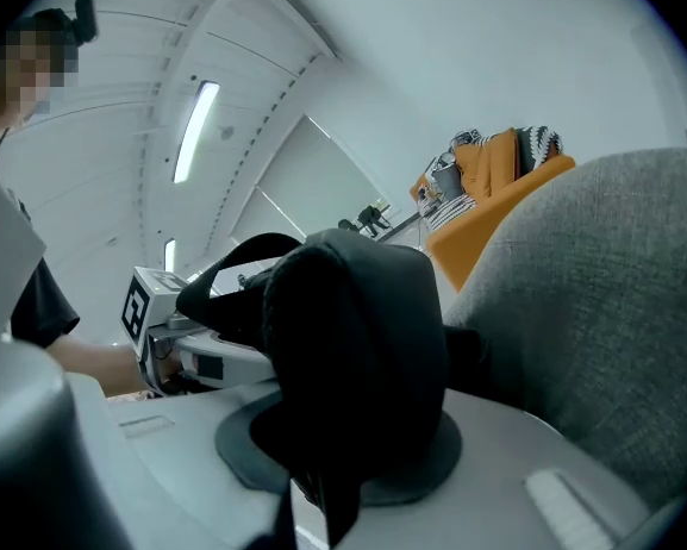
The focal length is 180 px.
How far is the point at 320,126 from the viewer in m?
2.426

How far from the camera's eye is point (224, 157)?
2.421 m

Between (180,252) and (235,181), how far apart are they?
2.088 metres

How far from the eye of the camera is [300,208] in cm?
342.9

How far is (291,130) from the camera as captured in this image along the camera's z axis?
2.591 meters

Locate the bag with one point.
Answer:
[353, 338]

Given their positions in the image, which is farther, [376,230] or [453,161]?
[376,230]

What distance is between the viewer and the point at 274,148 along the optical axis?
281.3 cm

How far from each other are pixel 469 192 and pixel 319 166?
8.486 feet

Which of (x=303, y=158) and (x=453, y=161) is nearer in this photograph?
(x=453, y=161)

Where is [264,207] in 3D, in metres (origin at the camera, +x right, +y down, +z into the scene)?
(-1.690, -1.464, 3.629)

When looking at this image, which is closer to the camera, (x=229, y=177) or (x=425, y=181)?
(x=425, y=181)

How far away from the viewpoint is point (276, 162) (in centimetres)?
301.6

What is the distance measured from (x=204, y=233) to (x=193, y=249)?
524 millimetres

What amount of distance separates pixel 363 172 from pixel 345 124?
2.581ft

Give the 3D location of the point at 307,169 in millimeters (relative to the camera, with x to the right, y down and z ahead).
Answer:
(-632, -1878, 2957)

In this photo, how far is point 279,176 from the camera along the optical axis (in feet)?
10.383

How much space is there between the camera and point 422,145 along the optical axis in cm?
212.9
